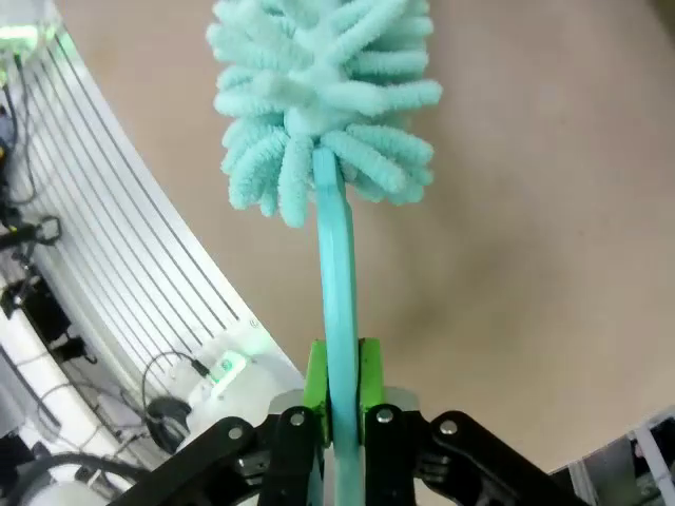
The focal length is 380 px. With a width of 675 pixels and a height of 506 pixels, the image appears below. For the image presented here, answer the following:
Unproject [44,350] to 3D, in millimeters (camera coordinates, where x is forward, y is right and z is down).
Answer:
(555, -548, 169)

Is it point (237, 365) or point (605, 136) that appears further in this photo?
point (237, 365)

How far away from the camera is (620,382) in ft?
0.867

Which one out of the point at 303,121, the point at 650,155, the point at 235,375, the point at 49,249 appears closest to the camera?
the point at 303,121

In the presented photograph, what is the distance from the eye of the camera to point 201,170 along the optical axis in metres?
0.301

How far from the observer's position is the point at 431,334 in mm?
296

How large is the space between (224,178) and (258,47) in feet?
0.714

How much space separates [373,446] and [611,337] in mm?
277

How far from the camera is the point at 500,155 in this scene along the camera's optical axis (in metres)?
0.241

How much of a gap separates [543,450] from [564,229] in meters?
0.223

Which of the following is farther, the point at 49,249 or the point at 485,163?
the point at 49,249

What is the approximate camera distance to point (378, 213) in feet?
0.907

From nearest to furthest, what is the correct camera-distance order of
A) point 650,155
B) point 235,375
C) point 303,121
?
point 303,121
point 650,155
point 235,375

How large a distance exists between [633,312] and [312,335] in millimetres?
276

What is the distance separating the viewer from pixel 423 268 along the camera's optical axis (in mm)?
281

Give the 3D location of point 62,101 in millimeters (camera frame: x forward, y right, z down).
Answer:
(479, -455, -263)

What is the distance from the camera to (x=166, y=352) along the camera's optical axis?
1.869 feet

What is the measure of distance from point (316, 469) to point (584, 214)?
253 millimetres

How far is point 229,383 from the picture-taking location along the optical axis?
465 mm

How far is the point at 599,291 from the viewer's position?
0.249 metres

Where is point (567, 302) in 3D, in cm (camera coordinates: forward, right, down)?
(25.9, 17.9, 3.2)

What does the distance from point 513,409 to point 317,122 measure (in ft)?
1.023

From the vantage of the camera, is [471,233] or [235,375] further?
[235,375]
